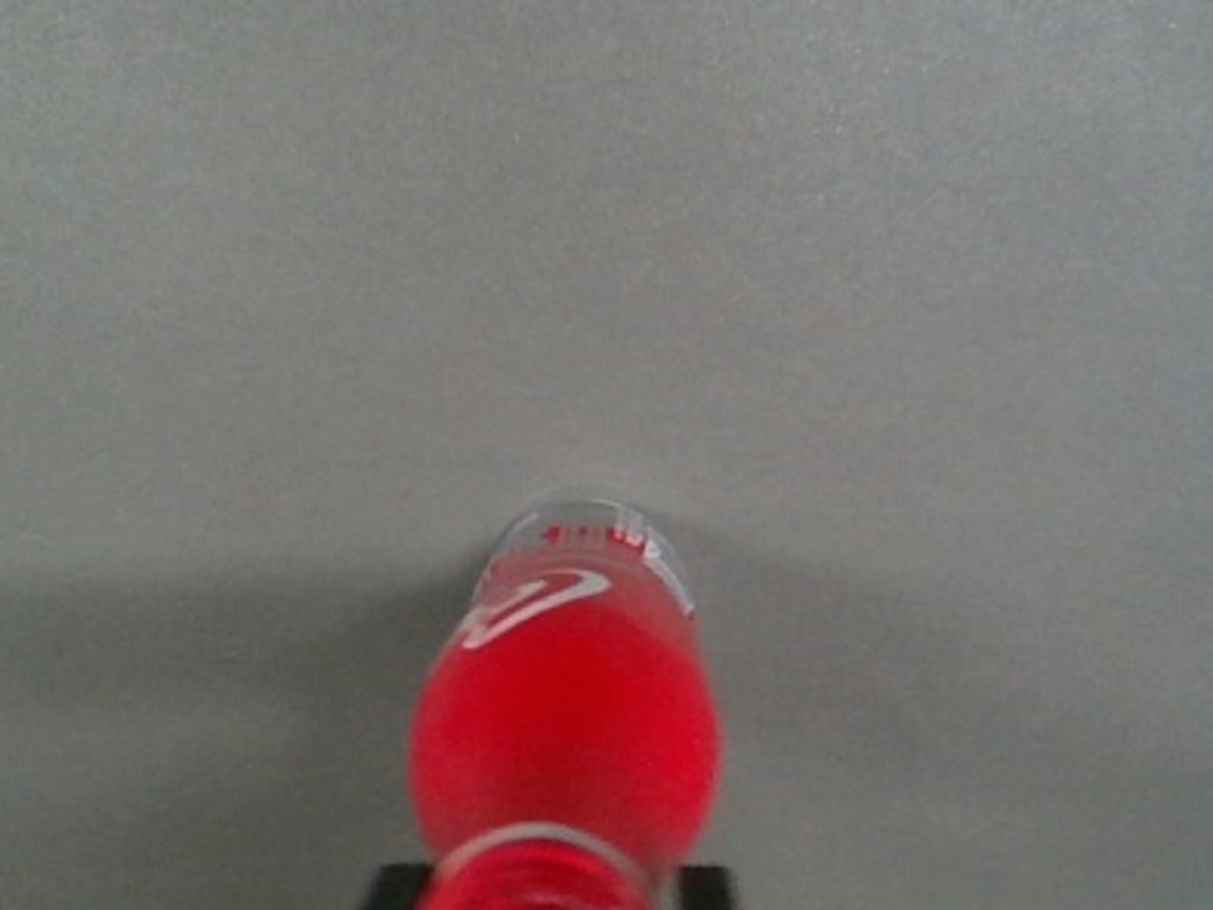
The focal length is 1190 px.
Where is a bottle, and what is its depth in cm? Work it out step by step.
Position in the image: (563, 735)
Edges: (418, 811), (701, 822)
Size in the image = sqrt((701 - 418)**2 + (822 - 811)**2) = 283 px
Real size ~ 4.2 cm
Distance = focal length * real size / size in the image = 1190 * 4.2 / 283 = 17.7 cm
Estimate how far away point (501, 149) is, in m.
0.280
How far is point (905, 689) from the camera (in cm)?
30.3
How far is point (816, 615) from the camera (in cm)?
30.0
